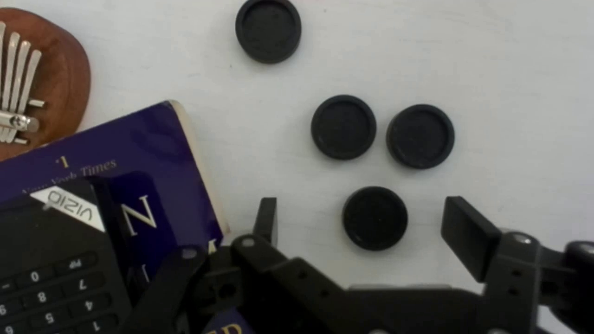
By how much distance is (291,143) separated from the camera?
0.547ft

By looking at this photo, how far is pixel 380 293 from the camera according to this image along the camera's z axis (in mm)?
94

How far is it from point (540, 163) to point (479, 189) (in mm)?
33

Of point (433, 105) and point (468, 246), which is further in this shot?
point (433, 105)

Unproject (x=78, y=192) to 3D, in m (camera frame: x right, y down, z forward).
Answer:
(-0.074, 0.008, 0.114)

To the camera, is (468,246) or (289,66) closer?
(468,246)

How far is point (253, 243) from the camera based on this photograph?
0.379ft

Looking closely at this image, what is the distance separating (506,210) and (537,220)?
0.054 feet

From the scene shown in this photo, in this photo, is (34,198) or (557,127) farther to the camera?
(557,127)

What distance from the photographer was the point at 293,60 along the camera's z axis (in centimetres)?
16.6

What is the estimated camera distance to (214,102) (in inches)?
6.53

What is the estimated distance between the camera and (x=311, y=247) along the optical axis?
0.552ft

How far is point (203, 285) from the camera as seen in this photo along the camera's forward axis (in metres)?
0.11

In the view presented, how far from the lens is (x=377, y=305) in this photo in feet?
0.29

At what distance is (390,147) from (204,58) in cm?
9.9

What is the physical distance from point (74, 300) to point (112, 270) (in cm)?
1.6

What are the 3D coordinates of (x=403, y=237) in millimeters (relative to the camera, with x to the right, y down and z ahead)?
(52, 34, 168)

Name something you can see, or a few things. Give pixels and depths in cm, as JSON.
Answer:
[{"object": "brown thumb piano", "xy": [69, 92], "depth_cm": 15.2}, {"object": "black remote", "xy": [51, 250], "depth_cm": 11.3}, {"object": "purple book", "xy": [158, 138], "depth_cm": 13.8}]
